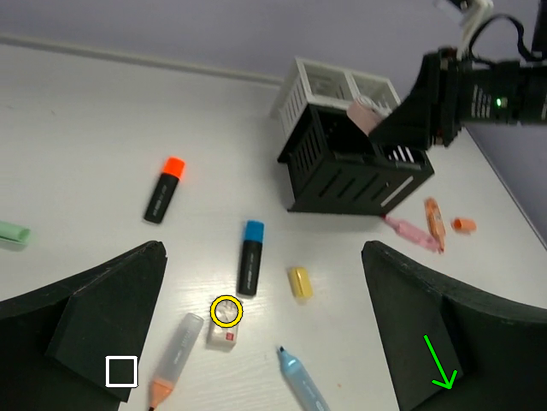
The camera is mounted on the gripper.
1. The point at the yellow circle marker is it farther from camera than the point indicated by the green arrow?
yes
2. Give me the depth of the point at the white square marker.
4.3 in
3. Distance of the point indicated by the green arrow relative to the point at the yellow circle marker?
13.3 in
